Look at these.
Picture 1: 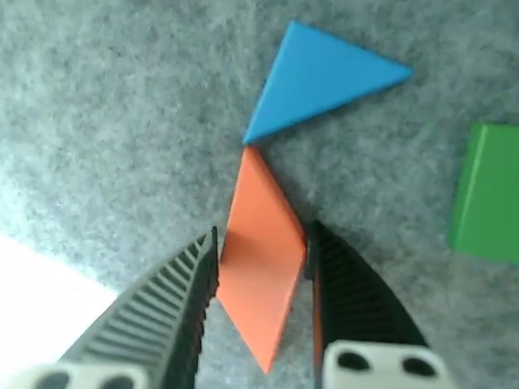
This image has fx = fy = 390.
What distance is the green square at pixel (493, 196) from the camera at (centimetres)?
around 10.0 cm
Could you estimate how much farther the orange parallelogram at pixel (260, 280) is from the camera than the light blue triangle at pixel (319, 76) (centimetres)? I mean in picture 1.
around 2.0 cm
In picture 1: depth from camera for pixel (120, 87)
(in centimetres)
around 10.8 cm
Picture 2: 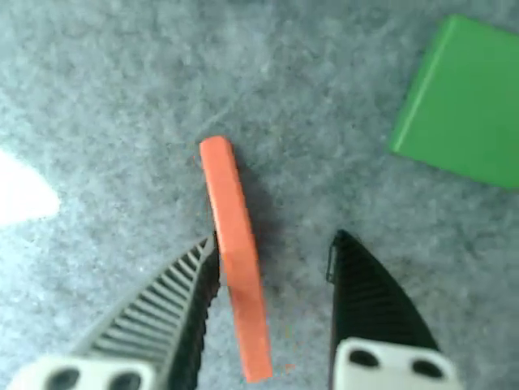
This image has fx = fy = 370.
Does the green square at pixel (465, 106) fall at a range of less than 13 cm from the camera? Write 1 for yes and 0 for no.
1
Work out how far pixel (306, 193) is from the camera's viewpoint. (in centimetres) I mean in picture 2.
around 10.8 cm
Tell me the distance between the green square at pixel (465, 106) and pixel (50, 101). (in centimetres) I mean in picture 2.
around 10.7 cm
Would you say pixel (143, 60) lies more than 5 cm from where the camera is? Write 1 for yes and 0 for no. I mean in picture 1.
1
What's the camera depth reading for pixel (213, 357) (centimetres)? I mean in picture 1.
around 13.9 cm
